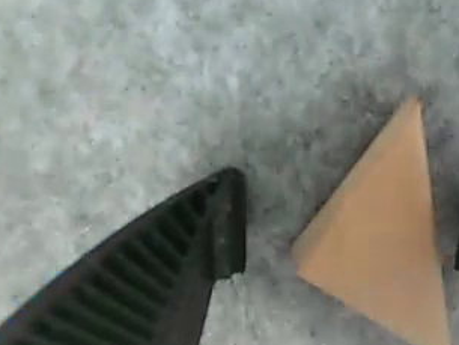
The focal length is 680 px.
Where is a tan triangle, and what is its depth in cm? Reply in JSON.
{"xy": [381, 237], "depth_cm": 11.5}
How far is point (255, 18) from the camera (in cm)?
10.9
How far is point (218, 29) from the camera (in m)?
0.109
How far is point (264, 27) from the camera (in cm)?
11.0
